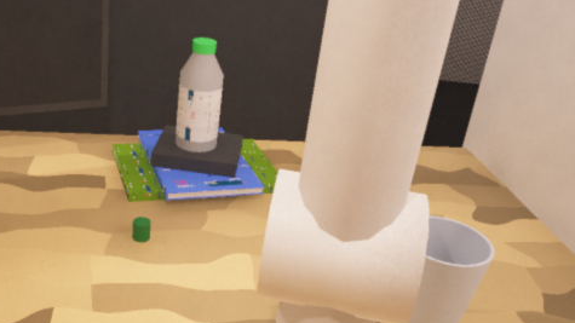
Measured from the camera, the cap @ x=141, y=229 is 29.4 inches away.
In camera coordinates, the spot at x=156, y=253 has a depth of 29.1 inches.
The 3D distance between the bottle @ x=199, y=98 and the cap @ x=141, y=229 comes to 7.8 inches.
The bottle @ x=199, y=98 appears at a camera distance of 33.7 inches.
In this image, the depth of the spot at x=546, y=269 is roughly 32.9 inches.
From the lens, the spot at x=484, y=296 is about 30.1 inches away.
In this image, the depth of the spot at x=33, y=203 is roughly 31.2 inches.
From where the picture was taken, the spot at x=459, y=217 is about 36.3 inches away.
